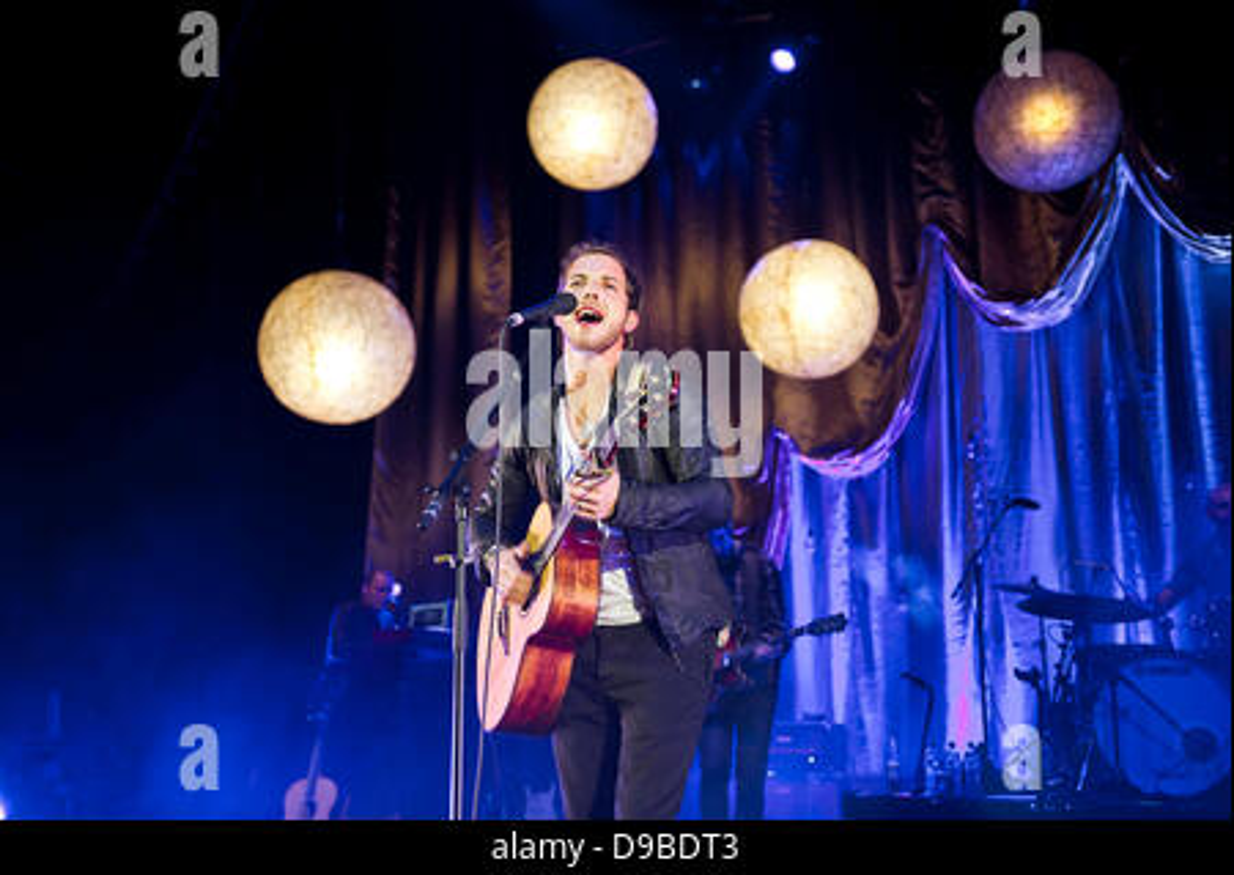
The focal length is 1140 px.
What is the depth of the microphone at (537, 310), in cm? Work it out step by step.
Opposite edges: (504, 322), (577, 300)
Actual size across the view ≈ 20.6 cm
Size in pixels = √((577 - 504)² + (322 - 300)²) = 76 px
Distance = focal length × actual size / size in pixels = 1140 × 20.6 / 76 = 309.0 cm
